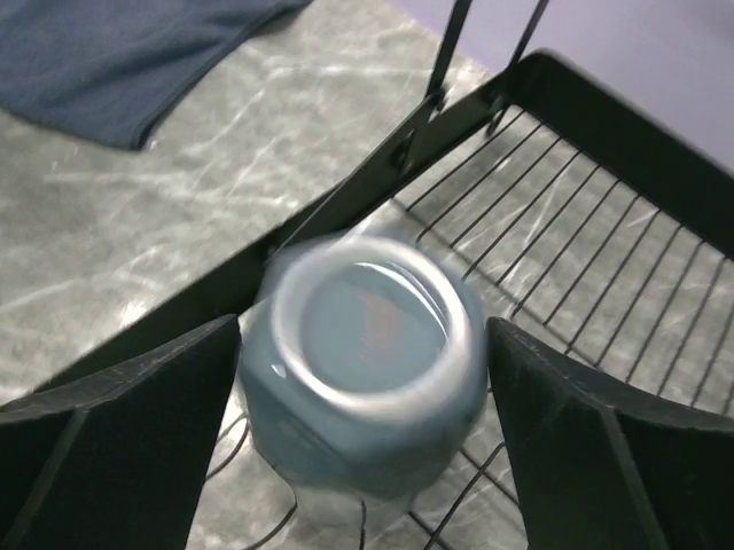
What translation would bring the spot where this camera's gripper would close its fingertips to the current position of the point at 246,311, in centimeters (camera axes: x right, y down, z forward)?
(-5.9, 0.1, 7.4)

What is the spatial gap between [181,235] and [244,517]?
16.0 cm

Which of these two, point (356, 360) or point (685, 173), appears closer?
point (356, 360)

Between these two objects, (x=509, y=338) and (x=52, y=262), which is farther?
(x=52, y=262)

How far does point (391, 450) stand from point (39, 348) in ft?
0.682

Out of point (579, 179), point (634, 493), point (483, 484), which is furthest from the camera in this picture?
point (579, 179)

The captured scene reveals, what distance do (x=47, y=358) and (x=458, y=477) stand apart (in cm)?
21.6

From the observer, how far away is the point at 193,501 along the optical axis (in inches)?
4.56

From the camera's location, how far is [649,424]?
0.062 metres

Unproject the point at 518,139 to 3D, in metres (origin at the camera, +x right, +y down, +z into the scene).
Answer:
(0.117, -0.109, 0.368)

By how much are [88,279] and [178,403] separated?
182 millimetres

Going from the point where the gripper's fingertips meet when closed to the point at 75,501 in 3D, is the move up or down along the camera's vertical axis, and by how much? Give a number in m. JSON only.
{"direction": "down", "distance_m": 0.018}

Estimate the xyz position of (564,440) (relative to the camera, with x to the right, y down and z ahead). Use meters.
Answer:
(0.037, 0.033, 0.087)

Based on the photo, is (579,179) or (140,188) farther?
(579,179)

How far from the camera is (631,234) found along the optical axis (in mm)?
338

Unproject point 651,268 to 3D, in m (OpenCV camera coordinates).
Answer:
(0.200, -0.003, 0.323)

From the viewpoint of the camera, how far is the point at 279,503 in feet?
0.689

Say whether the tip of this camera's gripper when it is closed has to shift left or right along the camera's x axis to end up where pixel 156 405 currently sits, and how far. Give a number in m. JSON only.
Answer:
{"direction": "left", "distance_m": 0.042}

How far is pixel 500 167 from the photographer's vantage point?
1.141ft

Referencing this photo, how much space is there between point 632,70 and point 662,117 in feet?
0.141

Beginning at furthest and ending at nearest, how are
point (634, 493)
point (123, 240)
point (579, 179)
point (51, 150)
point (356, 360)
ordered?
point (579, 179) > point (51, 150) > point (123, 240) > point (356, 360) > point (634, 493)

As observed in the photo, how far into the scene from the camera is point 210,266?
10.39 inches

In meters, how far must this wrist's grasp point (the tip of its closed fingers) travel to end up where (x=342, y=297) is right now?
0.024

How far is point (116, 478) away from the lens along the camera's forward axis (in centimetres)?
8.2

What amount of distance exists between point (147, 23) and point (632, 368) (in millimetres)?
428

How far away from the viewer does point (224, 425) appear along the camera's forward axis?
222mm

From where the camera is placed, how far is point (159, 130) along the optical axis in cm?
30.7
